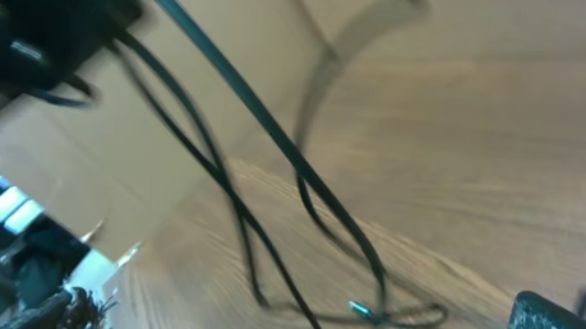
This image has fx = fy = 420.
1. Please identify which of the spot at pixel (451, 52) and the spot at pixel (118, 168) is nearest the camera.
spot at pixel (451, 52)
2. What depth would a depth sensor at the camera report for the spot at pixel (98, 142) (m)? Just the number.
0.910
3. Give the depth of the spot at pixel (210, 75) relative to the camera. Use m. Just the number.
1.008
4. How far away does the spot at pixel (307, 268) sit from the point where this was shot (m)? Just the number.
0.607
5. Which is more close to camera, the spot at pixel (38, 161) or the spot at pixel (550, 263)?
spot at pixel (550, 263)
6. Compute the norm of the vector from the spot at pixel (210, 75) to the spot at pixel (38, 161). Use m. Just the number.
0.407
